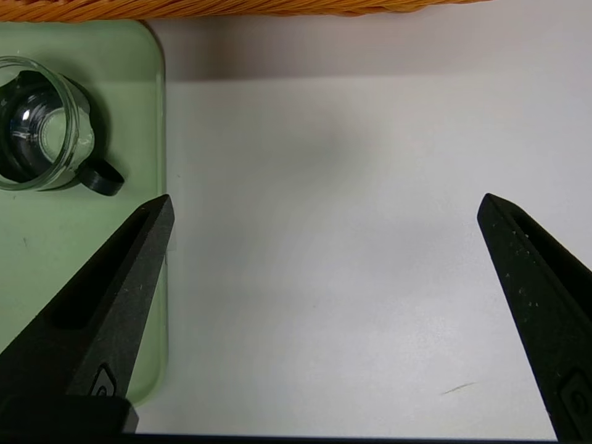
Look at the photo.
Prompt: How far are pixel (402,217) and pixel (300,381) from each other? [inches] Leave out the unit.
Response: 5.2

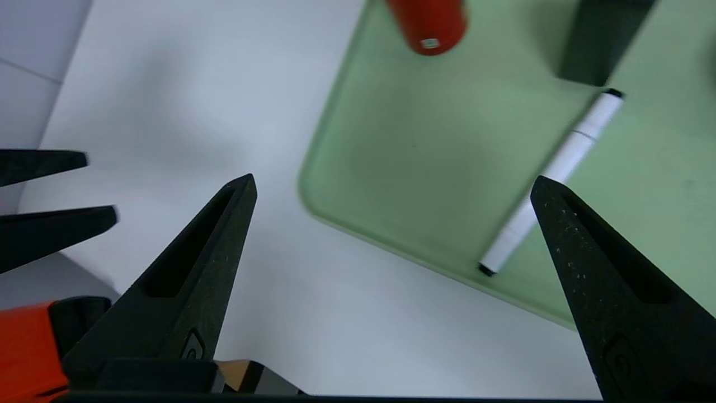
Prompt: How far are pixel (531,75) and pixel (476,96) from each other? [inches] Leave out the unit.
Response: 1.7

